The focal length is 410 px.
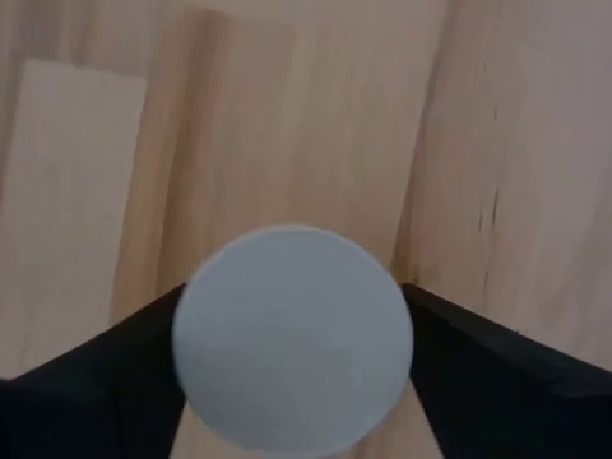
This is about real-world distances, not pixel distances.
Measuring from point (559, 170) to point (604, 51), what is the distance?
0.04 metres

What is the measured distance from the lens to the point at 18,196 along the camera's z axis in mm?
132

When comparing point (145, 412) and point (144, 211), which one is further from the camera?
point (144, 211)

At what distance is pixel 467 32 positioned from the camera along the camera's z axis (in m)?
0.14

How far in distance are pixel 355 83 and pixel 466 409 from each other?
0.10 meters

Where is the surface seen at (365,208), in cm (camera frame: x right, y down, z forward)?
(2.0, -0.7, 14.4)

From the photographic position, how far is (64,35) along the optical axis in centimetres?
13.0

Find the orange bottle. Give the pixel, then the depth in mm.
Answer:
[292,338], 78 mm

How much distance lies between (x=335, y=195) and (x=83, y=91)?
92 millimetres

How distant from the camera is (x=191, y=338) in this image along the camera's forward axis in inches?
2.99

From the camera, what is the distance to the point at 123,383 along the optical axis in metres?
0.06

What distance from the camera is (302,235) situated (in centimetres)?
7.8

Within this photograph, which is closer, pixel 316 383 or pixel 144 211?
pixel 316 383

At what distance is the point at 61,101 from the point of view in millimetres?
131

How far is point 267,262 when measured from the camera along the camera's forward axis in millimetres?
77

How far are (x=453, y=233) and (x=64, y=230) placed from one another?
0.13 m

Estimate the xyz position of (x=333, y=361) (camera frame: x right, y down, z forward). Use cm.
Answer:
(0.5, 2.5, 7.9)

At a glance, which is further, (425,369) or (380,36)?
(380,36)
